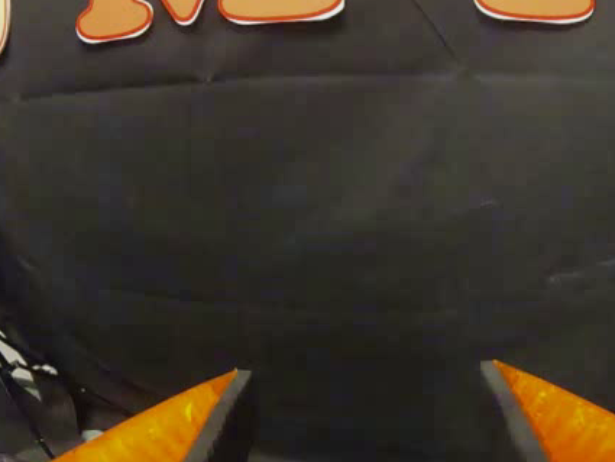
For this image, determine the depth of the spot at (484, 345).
740 mm.
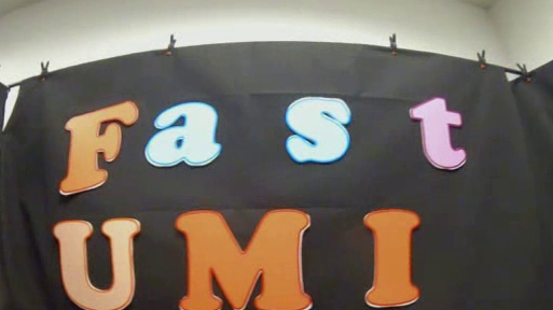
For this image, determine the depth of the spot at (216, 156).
1068 mm.
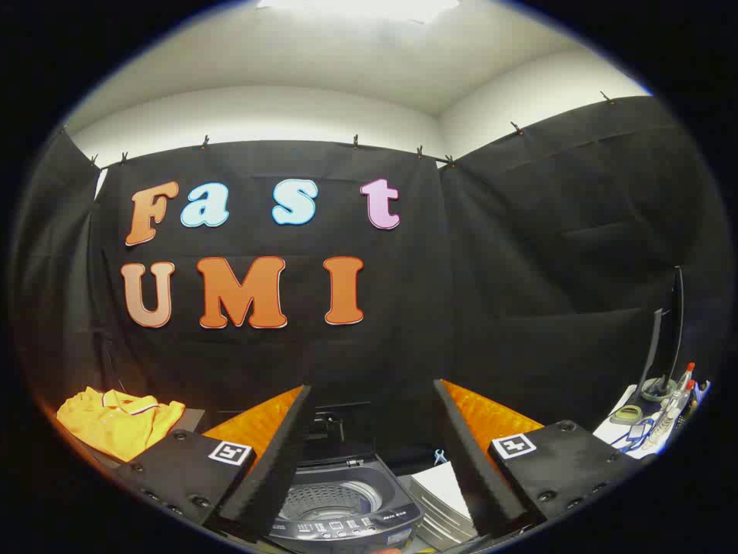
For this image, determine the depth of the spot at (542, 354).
819 mm.
